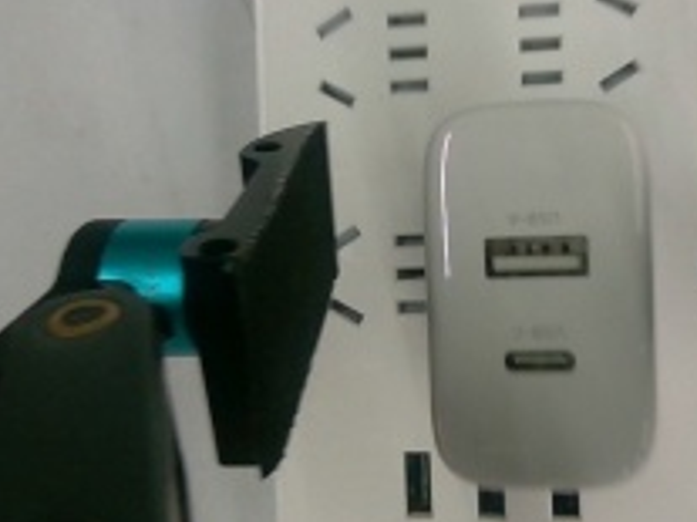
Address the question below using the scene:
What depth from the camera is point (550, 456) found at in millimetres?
125

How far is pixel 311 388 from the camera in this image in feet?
0.485

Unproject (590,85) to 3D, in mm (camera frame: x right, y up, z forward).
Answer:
(45, 32, 128)

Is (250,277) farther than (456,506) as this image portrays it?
No

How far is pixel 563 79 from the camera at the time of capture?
130mm

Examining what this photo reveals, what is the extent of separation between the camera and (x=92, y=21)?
0.191 m

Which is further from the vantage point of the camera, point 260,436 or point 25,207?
point 25,207

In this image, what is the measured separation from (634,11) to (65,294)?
104mm

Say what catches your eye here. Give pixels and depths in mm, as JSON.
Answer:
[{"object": "white charger", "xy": [537, 291], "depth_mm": 123}]

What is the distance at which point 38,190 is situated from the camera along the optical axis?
0.649ft

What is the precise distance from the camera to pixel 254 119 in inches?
7.04

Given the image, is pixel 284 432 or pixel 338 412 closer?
pixel 284 432

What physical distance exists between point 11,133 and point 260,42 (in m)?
0.086

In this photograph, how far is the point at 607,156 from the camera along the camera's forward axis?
12.0cm

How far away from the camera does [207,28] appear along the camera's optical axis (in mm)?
181

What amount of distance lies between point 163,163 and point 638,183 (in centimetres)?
11.6

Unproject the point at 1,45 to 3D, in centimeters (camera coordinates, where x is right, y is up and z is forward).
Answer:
(-8.7, 5.5, 19.9)

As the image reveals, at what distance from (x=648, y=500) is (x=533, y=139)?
6.9cm
